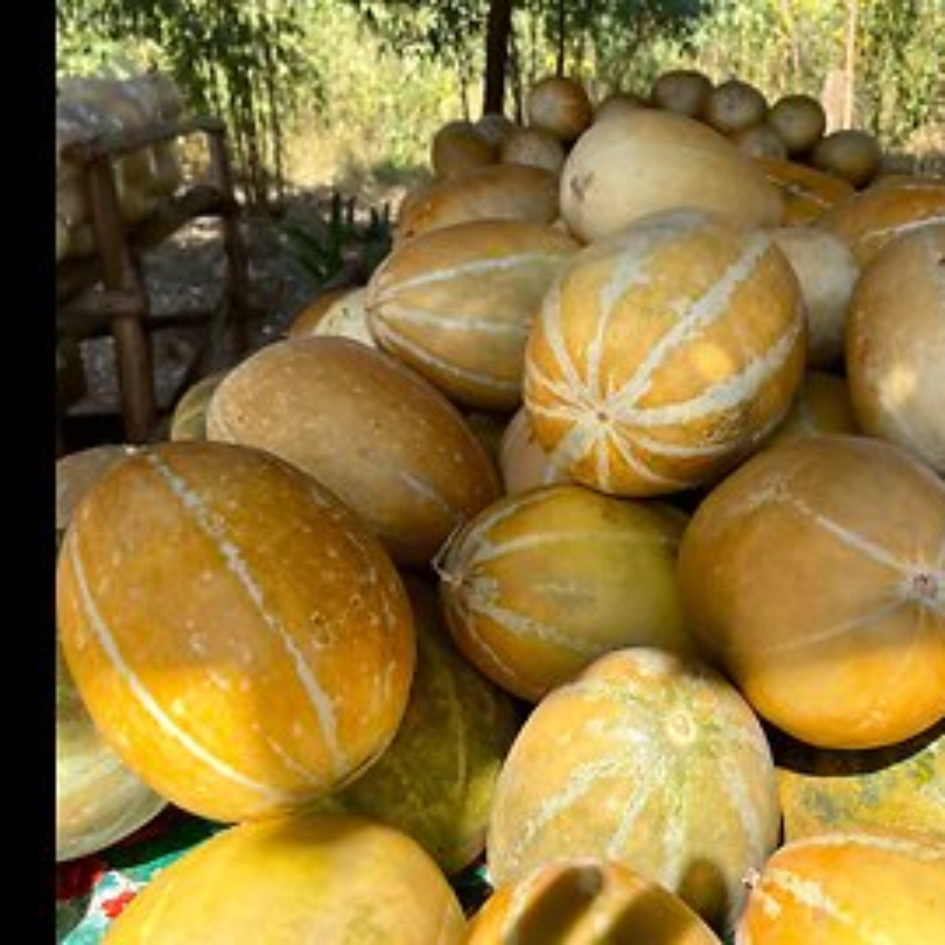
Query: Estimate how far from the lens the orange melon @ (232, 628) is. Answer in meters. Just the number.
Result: 1.075
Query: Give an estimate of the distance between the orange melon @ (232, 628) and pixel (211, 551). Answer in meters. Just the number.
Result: 0.056
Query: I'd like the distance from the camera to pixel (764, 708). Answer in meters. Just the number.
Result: 1.183
